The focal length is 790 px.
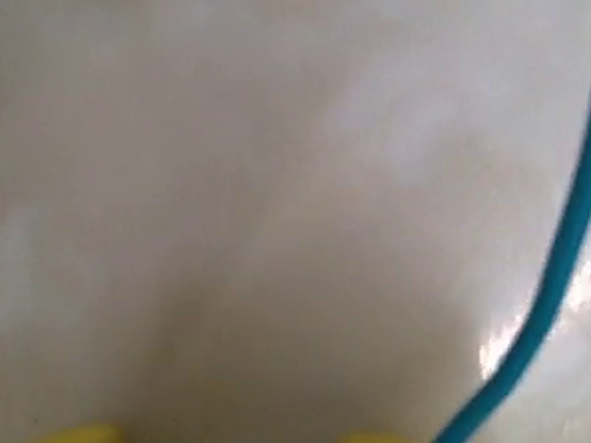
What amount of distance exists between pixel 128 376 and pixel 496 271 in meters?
0.045

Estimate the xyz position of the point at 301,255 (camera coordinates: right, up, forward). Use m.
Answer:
(0.001, -0.004, 0.091)

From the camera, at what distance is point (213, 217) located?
9.0 centimetres

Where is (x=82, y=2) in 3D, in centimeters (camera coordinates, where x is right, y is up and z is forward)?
(-2.4, 2.4, 8.5)

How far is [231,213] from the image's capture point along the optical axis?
0.294 ft

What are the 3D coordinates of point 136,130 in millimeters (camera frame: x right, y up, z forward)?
(-18, 10, 87)

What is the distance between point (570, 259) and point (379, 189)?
2.4cm

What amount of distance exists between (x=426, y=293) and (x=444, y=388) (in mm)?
12

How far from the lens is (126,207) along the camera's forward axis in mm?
89

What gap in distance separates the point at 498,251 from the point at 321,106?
0.087 feet

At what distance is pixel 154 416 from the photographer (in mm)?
93

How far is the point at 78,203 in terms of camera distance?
0.289 ft

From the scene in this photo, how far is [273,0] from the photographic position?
8.6 cm

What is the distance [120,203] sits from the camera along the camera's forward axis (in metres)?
0.089

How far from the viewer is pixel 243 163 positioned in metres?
0.089

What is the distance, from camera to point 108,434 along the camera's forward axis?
3.41 inches

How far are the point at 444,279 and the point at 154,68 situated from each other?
41 mm

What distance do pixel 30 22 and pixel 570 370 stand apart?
7.4cm
